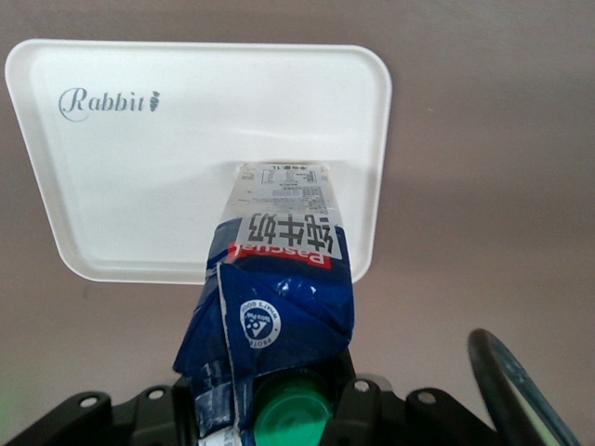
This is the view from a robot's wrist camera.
Estimate the real-world distance between the milk at (279, 297) and pixel (259, 52).
21.2 cm
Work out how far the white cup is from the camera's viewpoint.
I can't tell, because I don't see any white cup.
